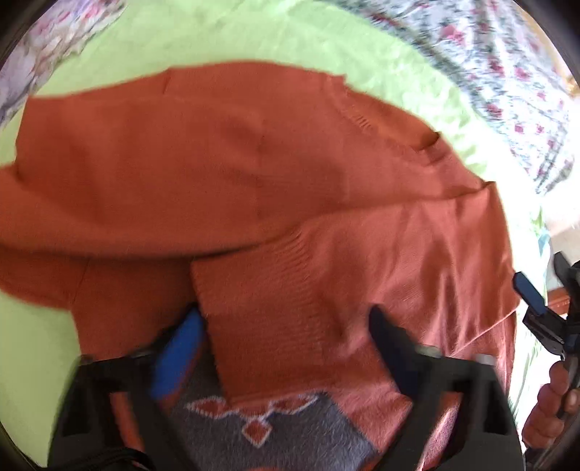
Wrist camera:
**Question:** distance from camera to point (x=196, y=375)? Roughly is fine. Don't use digits.
**Answer:** ten centimetres

**Question:** Point (x=186, y=419) — depth? Roughly is fine. Don't use digits.
**Answer:** eight centimetres

**Question:** Does point (x=247, y=229) sit beyond the 30 centimetres mark from the camera? True or false?
**Answer:** false

**Question:** depth of point (x=317, y=401)
Roughly is fine. Don't use digits.
**Answer:** eleven centimetres

**Question:** Point (x=421, y=312): less than 6 centimetres from camera? True or false?
**Answer:** false

